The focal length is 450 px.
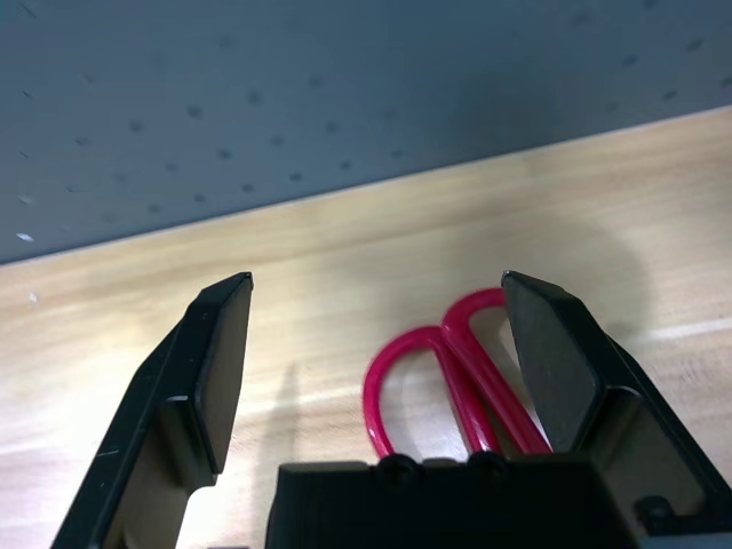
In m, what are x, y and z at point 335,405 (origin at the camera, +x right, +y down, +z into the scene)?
(-0.013, 0.056, 0.195)

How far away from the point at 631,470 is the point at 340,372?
134 millimetres

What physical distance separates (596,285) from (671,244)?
0.122 feet

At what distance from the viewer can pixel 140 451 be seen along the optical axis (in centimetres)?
7.0

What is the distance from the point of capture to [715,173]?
200 mm

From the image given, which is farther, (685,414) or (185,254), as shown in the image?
(185,254)

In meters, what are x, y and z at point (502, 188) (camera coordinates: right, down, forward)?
(0.067, -0.044, 0.221)

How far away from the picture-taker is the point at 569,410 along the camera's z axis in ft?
0.310

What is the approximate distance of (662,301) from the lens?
0.187 meters

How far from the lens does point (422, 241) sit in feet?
0.727

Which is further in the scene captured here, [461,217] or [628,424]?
[461,217]

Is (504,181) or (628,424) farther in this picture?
(504,181)

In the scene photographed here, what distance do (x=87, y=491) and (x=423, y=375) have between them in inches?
5.79

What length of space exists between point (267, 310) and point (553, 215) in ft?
0.473

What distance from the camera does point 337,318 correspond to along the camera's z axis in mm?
212

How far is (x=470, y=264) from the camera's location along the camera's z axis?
21.3cm

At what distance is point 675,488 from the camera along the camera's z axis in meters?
0.071

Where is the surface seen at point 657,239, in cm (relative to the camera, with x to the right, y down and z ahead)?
(12.8, -1.6, 19.7)

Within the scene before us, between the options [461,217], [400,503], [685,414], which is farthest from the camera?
[461,217]

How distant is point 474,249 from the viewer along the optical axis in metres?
0.216

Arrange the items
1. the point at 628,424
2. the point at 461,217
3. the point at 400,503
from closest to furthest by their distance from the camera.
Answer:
the point at 400,503
the point at 628,424
the point at 461,217

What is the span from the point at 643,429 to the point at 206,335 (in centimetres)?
8.6

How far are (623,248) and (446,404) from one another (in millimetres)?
105
